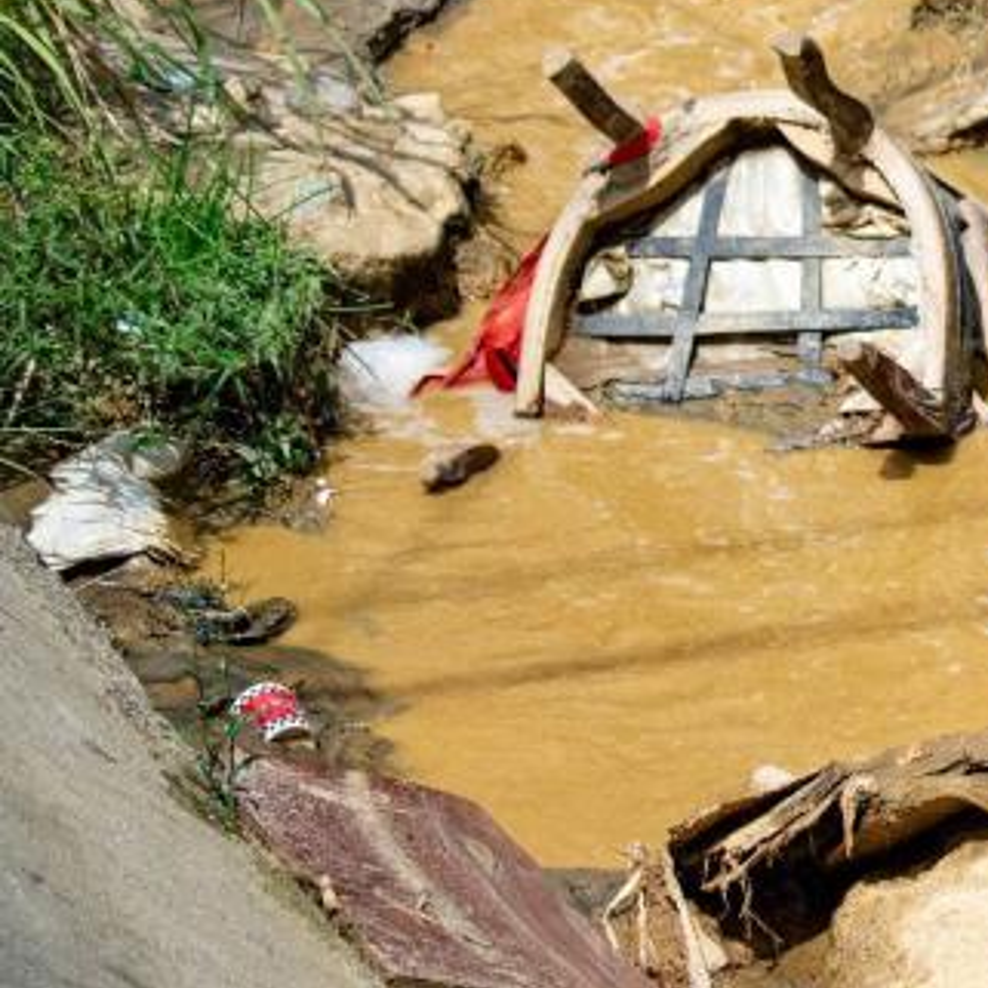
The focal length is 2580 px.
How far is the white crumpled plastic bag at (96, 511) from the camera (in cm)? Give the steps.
Opposite edges: (27, 540), (176, 541)
Real span ≈ 31.6 cm
Span in the image = √((176 − 27)² + (541 − 540)²) = 149 px
Distance from the camera = focal length × real span ÷ span in the image = 2580 × 31.6 ÷ 149 = 547.2 cm
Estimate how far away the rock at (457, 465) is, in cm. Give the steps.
Opposite edges: (422, 488), (498, 447)
Real span ≈ 19.8 cm
Span in the image = √((498 − 422)² + (488 − 447)²) = 86 px
Distance from the camera = focal length × real span ÷ span in the image = 2580 × 19.8 ÷ 86 = 594.0 cm
